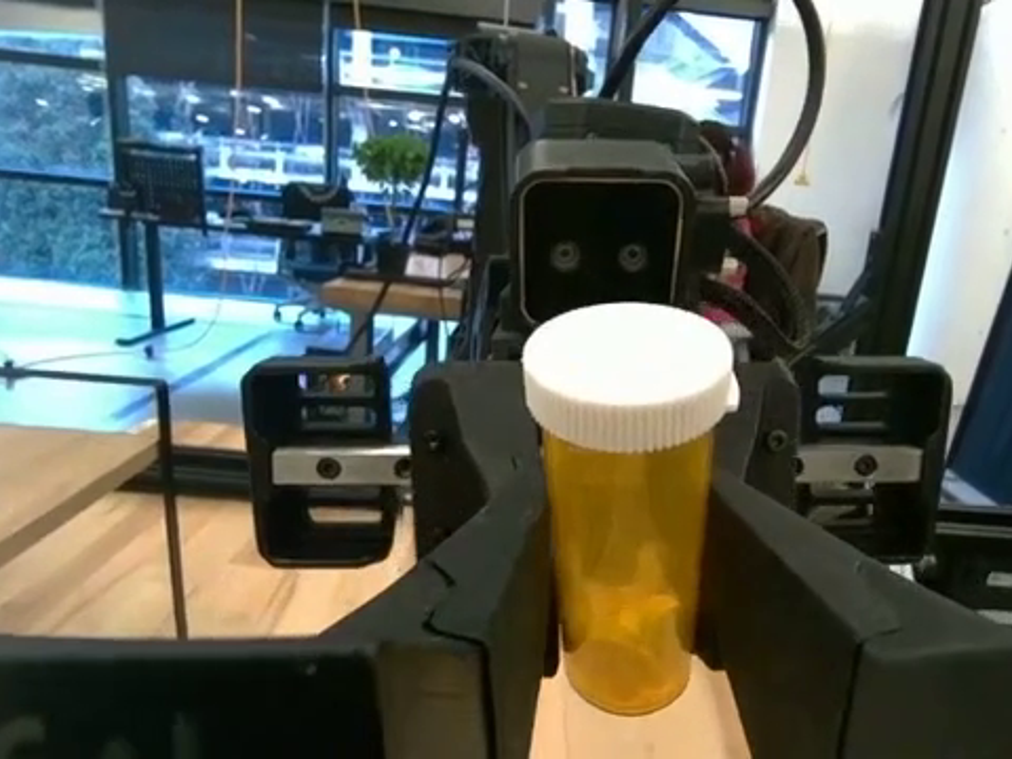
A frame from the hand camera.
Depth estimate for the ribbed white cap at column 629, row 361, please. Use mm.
approximately 84 millimetres
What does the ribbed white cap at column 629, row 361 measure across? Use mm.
approximately 25 millimetres
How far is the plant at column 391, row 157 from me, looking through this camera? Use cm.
approximately 229.7 centimetres
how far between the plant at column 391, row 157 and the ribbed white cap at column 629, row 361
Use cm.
approximately 241.4 centimetres
